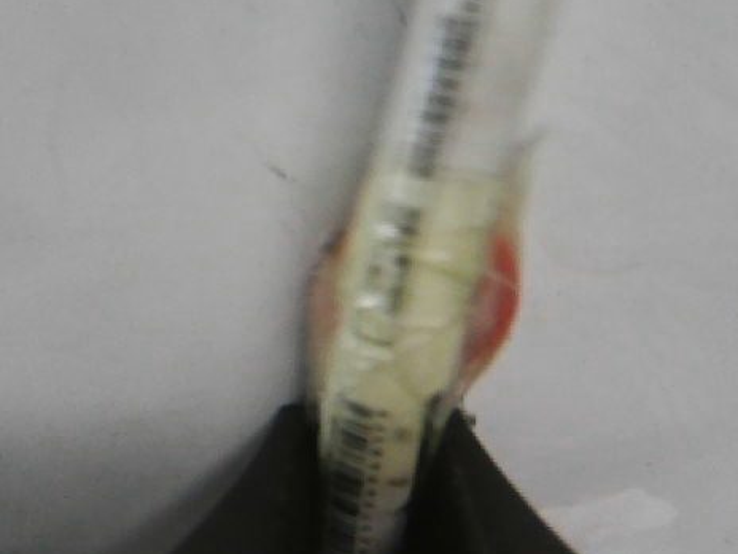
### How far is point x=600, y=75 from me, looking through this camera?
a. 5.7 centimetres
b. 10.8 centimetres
b. 10.8 centimetres

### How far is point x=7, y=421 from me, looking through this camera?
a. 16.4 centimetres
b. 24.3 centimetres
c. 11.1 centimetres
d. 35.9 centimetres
c. 11.1 centimetres

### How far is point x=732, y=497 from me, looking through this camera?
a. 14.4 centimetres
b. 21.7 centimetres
a. 14.4 centimetres

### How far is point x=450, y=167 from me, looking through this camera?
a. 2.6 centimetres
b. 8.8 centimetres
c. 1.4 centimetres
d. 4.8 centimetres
b. 8.8 centimetres

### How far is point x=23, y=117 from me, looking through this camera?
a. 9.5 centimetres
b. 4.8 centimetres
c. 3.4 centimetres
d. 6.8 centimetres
a. 9.5 centimetres

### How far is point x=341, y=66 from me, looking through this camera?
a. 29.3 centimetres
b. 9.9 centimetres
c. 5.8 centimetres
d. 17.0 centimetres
b. 9.9 centimetres

